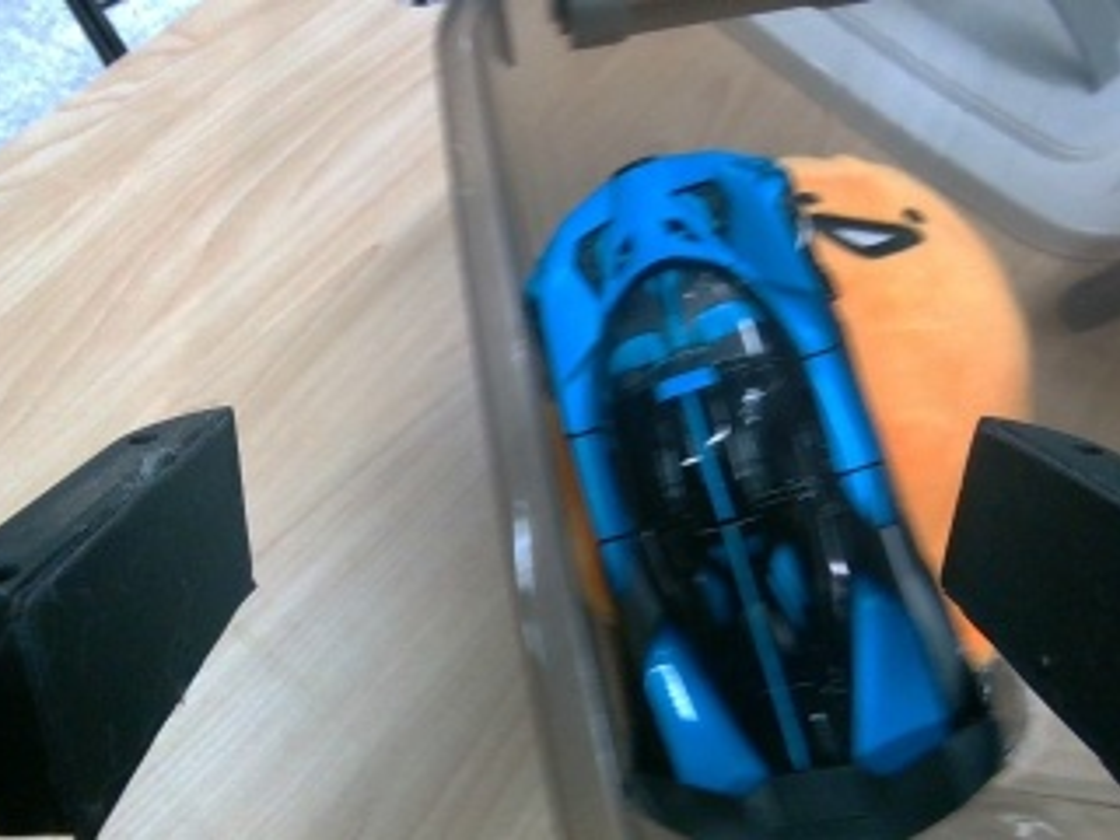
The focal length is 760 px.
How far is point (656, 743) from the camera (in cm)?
14.3
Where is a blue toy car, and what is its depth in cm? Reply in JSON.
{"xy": [810, 715], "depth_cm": 13.5}
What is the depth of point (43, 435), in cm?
29.5
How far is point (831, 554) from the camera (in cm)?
14.2
